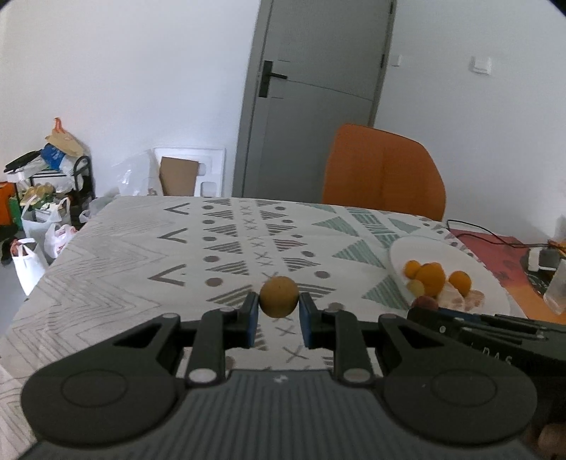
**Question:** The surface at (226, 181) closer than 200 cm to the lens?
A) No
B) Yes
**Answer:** B

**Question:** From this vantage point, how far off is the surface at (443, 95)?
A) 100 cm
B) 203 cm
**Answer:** A

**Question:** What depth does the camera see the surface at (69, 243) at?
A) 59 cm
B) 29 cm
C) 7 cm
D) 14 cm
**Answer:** B

